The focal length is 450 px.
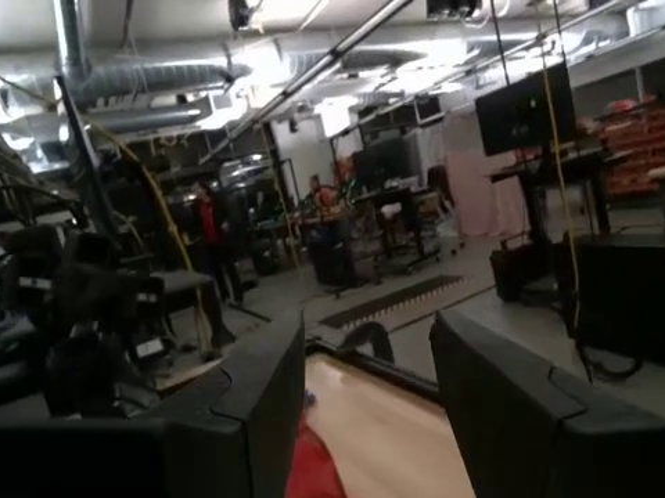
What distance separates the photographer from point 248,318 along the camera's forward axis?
4.289 m

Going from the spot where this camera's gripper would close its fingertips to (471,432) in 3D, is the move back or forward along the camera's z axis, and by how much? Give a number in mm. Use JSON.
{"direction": "back", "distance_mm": 20}

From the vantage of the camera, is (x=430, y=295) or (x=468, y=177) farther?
(x=468, y=177)

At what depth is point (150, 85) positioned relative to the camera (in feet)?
13.812

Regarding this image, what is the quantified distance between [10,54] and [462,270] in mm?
4261

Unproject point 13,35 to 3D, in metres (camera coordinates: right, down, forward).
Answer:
(-2.494, -1.670, 3.457)

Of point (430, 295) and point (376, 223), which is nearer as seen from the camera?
point (430, 295)

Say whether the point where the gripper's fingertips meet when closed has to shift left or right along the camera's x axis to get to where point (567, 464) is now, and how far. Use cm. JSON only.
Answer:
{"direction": "right", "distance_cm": 2.1}

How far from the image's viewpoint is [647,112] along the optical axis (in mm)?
4641

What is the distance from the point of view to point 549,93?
7.708 ft

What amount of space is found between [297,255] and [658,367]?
408.1 cm

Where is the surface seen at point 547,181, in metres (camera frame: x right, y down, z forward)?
(1.332, -0.416, 2.770)

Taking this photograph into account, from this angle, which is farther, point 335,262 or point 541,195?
point 335,262

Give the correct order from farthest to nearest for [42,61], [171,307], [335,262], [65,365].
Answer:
1. [335,262]
2. [42,61]
3. [171,307]
4. [65,365]

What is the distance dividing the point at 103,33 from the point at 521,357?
4.553 meters

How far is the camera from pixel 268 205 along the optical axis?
18.059 feet

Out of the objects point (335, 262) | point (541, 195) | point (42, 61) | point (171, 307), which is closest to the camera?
point (171, 307)

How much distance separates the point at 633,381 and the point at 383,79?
14.880 ft

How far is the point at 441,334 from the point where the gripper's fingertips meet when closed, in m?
0.016

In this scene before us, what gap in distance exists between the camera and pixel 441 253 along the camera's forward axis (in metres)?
5.049

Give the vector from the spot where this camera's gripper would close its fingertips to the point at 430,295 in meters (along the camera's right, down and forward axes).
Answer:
(0.794, 0.364, 3.596)

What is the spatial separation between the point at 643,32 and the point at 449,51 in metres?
2.042

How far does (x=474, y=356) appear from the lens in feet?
0.278

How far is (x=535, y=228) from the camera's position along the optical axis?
3195 mm

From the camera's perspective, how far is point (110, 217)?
1.029 m

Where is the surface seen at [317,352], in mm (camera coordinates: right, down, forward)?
(-26, 186, 809)

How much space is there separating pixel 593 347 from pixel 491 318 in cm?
80.4
